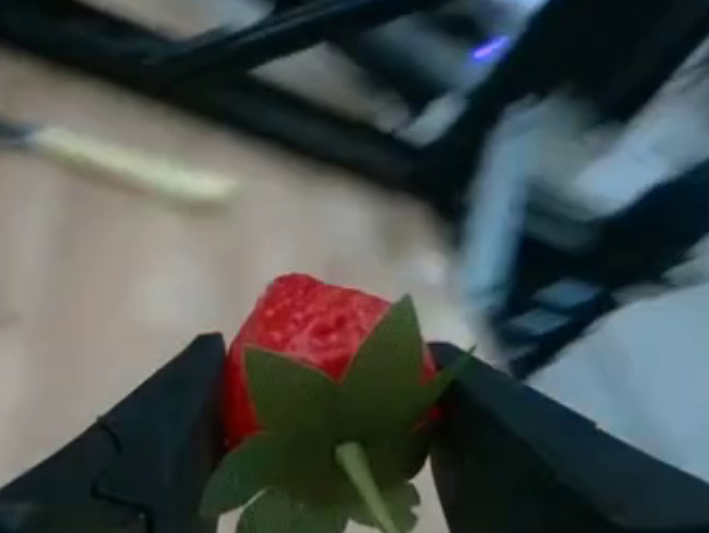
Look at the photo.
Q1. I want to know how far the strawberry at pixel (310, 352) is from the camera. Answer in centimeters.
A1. Around 8.9 cm

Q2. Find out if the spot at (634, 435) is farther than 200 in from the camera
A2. No

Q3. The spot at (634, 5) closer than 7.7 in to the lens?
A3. No

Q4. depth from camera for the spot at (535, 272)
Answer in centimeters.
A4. Around 60.8 cm

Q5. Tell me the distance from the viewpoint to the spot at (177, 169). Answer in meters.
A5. Around 0.381 m

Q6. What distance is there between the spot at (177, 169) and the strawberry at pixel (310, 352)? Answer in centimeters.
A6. Around 31.4 cm

